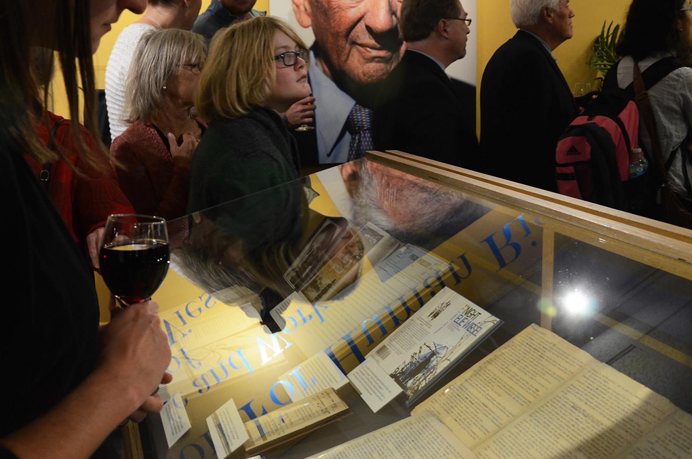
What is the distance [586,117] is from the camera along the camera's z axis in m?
2.40

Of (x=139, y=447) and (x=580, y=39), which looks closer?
(x=139, y=447)

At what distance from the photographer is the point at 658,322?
848 millimetres

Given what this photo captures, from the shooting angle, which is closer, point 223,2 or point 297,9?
point 223,2

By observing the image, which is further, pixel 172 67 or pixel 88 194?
pixel 172 67

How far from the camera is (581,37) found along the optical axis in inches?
204

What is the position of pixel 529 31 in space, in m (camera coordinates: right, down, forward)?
(0.94, -1.02, 3.12)

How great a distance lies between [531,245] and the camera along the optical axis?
1114mm

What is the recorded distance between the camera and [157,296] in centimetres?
133

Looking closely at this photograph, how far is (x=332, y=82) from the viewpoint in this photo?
4162mm

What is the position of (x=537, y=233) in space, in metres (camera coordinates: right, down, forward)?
(0.35, 0.01, 1.11)

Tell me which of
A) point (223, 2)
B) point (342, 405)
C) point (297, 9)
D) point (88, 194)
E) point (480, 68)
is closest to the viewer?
point (342, 405)

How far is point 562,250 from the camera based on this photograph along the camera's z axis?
103cm

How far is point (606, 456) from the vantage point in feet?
2.48

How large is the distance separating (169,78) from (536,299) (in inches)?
77.7

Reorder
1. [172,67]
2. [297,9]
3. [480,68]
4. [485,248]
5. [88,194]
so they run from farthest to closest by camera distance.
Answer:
[480,68] → [297,9] → [172,67] → [88,194] → [485,248]

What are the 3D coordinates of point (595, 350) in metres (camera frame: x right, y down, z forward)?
(0.37, 0.18, 0.90)

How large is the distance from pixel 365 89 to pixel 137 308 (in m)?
3.54

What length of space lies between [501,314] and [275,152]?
1.19 m

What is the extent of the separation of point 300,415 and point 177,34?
1980mm

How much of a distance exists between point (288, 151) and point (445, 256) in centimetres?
107

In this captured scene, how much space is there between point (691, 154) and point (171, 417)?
8.11 ft

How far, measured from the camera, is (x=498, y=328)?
1049 millimetres
